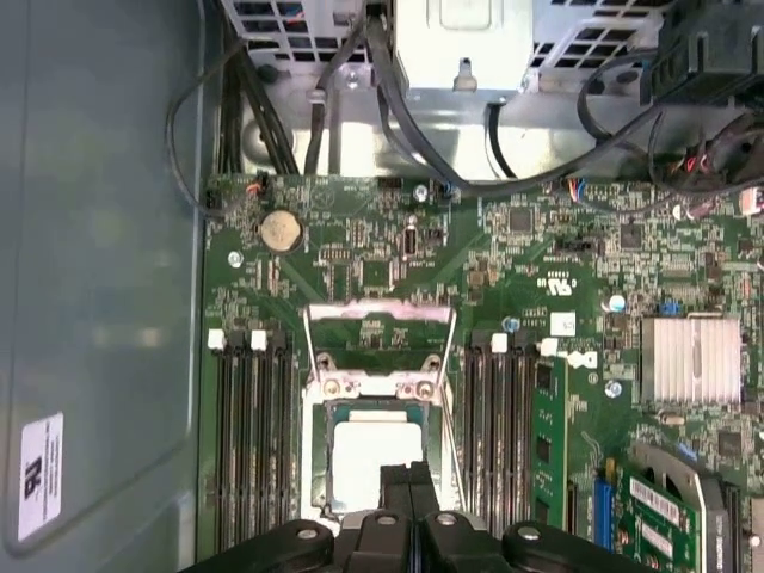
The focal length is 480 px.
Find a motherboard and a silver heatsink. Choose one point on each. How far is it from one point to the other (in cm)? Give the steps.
Motherboard: at (547, 349), depth ~ 22.2 cm
Silver heatsink: at (690, 355), depth ~ 23.1 cm
Offset across the image ~ 7.5 cm
Depth offset = 23.1 - 22.2 = 0.9 cm
Total distance = sqrt(offset across the image**2 + depth offset**2) = sqrt(7.5**2 + 0.9**2) = 7.6 cm
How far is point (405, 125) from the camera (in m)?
0.187
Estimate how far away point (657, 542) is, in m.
0.191
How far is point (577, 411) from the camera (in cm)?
24.1
